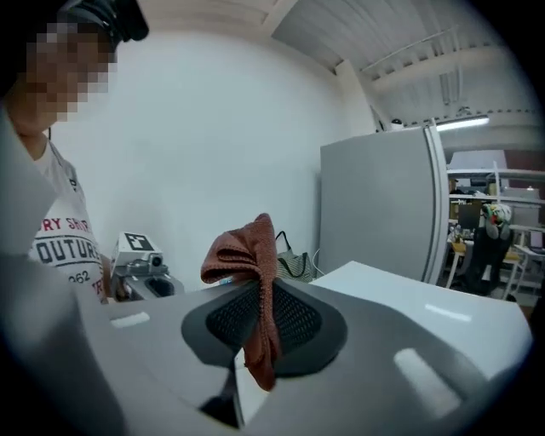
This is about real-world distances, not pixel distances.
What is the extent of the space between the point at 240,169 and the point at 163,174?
330mm

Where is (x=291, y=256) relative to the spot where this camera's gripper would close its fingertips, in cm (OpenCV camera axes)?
(11.8, 15.8, 53.4)

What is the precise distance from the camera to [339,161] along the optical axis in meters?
0.552

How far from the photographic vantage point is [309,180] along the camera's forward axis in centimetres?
75.4

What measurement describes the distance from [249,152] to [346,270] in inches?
23.84

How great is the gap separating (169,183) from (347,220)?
786 millimetres

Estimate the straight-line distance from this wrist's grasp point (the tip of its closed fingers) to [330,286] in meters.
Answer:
0.195

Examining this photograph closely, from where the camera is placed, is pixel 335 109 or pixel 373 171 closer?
pixel 373 171

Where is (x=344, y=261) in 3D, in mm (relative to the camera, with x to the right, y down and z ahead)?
(358, 217, 552)

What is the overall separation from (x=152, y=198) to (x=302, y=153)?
80.1 cm

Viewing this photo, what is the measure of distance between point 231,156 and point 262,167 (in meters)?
0.160

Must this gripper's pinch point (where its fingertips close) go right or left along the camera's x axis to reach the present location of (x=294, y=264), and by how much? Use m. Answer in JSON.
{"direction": "right", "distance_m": 0.116}

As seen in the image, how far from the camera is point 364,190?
475mm

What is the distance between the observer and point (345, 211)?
0.549 meters

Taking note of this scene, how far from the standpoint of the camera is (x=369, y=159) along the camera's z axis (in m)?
0.447

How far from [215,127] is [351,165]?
648 millimetres

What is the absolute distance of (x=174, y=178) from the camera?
17.35 inches

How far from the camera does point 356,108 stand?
2.891ft

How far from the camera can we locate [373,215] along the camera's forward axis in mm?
453

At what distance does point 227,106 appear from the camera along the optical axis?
0.513m

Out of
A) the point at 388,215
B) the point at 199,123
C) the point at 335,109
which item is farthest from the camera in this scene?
the point at 335,109

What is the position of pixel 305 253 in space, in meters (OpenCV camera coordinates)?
(0.172, 0.184, 0.605)

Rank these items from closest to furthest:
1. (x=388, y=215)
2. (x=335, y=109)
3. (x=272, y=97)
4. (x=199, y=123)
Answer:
(x=388, y=215)
(x=199, y=123)
(x=272, y=97)
(x=335, y=109)

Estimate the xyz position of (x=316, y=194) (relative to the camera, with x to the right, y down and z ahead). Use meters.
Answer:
(0.293, -0.136, 0.782)

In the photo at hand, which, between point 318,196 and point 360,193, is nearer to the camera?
point 360,193

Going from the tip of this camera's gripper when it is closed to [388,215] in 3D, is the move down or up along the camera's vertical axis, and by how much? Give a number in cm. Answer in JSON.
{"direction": "up", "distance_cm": 5.7}

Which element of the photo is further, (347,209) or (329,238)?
(329,238)
